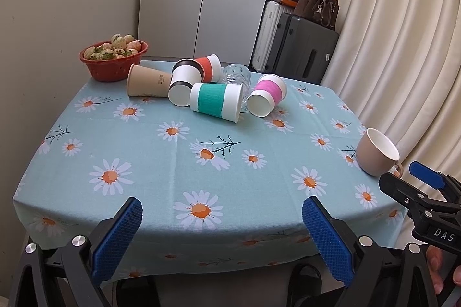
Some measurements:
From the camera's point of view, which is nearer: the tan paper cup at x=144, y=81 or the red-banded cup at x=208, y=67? The tan paper cup is nearer the lens.
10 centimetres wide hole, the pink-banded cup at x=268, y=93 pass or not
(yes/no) yes
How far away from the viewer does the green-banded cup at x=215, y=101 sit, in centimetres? Looks like 35.1 centimetres.
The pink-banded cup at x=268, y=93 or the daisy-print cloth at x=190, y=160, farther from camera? Probably the pink-banded cup.
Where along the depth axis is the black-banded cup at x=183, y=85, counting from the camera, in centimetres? Roughly 36.0 centimetres from the viewpoint.
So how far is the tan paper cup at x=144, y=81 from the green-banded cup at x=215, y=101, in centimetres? Straight line: 15.2 centimetres.
